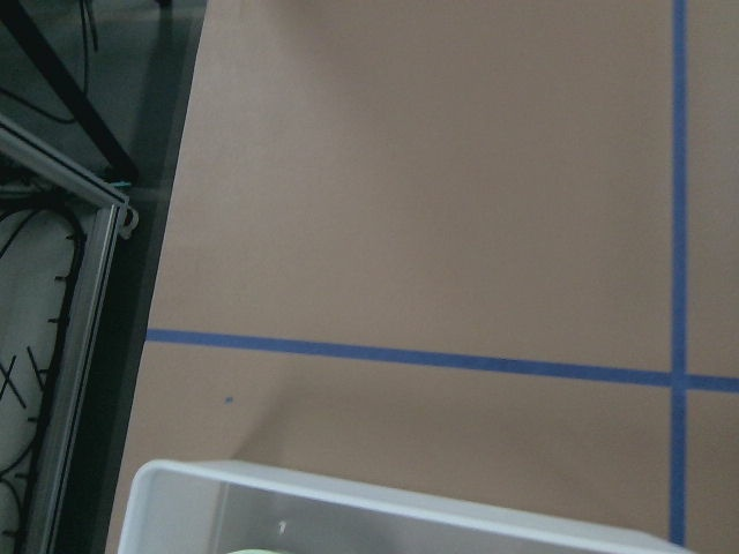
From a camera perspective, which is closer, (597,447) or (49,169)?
(597,447)

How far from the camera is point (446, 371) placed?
38.9cm

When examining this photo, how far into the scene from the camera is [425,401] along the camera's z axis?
387mm

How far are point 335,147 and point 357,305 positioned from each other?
134mm

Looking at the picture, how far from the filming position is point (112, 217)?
130.7 cm

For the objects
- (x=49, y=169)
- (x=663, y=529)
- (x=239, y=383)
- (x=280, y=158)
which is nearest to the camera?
(x=663, y=529)

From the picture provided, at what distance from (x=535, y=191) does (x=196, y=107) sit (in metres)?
0.295

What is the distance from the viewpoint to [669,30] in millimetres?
417

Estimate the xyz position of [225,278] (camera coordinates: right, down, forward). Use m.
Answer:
(-0.116, -0.001, 0.431)

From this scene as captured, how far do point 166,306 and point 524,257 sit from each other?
28.3 centimetres

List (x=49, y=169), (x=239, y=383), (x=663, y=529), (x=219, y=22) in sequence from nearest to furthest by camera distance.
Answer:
(x=663, y=529) → (x=239, y=383) → (x=219, y=22) → (x=49, y=169)

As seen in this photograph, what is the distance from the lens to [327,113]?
1.472ft

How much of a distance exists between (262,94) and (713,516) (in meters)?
0.458

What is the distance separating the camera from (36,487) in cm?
116.9

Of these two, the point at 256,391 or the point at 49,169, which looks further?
the point at 49,169

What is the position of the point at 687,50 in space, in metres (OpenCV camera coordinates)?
(0.244, -0.177, 0.411)

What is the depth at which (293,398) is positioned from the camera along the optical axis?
1.318 feet

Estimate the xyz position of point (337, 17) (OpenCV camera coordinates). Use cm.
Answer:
(-2.8, -22.8, 46.6)

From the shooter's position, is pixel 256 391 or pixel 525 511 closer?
pixel 525 511

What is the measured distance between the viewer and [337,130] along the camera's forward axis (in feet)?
1.456

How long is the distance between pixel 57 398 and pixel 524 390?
118.4 centimetres

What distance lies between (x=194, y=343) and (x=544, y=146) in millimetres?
313

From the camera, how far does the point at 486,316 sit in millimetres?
393
